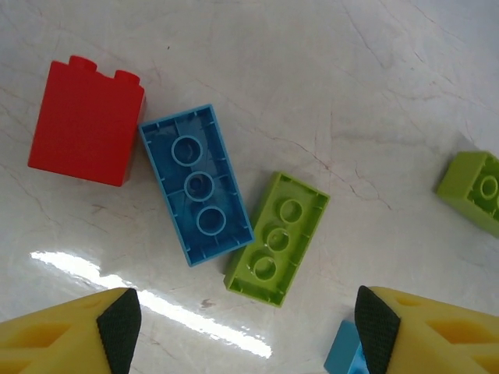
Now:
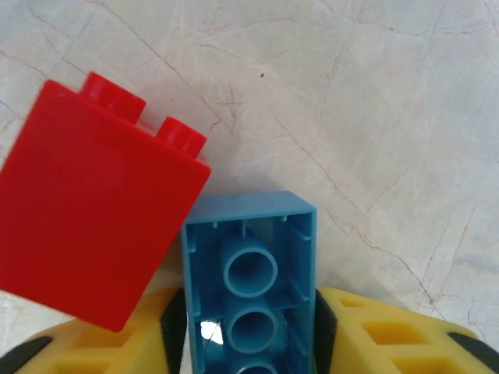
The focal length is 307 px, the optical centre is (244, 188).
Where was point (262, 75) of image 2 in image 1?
[168, 48]
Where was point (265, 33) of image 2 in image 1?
[163, 23]
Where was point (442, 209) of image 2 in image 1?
[311, 105]
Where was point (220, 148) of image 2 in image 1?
[156, 96]
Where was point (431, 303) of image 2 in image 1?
[327, 168]
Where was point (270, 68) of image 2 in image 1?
[172, 43]
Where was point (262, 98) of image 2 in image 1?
[172, 61]
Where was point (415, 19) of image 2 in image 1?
out of view
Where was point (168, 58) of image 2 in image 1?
[110, 50]
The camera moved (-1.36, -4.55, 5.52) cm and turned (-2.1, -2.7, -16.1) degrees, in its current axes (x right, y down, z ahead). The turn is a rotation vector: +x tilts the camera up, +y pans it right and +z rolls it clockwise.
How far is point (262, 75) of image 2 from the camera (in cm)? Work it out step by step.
Match in image 1: (168, 48)
Lens distortion: small
Corrected for the turn = (168, 48) rotated by (2.1, 2.7, 16.1) degrees = (225, 22)
Parallax in y = 22 - 75 = -53 px
Pixels from centre = 22 - 188 = -166 px
Depth = (focal length · move down - pixels from centre · move ahead) / parallax = (307 · (-4.55) - (-166) · 5.52) / (-53) = (-1396.85 - (-916.32)) / (-53) = -480.53 / (-53) = 9.1 cm
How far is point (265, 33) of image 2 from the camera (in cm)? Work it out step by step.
Match in image 1: (163, 23)
Lens distortion: small
Corrected for the turn = (163, 23) rotated by (2.1, 2.7, 16.1) degrees = (227, -5)
Parallax in x = 227 - 265 = -38 px
Pixels from centre = 227 - 244 = -17 px
Depth = (focal length · move right - pixels from centre · move ahead) / parallax = (307 · (-1.36) - (-17) · 5.52) / (-38) = (-417.52 - (-93.84)) / (-38) = -323.68 / (-38) = 8.5 cm
